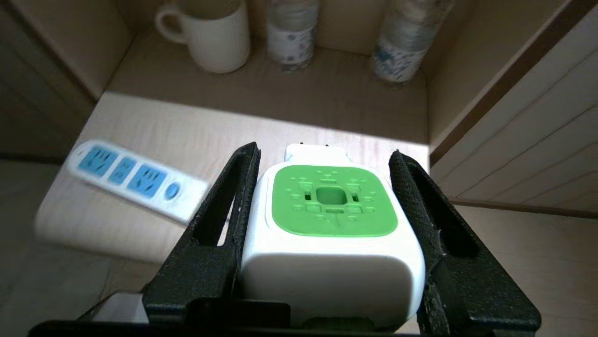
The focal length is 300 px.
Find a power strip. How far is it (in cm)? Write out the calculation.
Location: (142, 180)
Opposite edges: (126, 199), (144, 157)
Size in the image = sqrt((144 - 126)^2 + (199 - 157)^2) = 46 px
True size ≈ 5.1 cm
Distance = focal length * true size / size in the image = 300 * 5.1 / 46 = 33.3 cm
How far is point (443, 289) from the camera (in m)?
0.069
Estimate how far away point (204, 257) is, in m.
0.070
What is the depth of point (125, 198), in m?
0.339
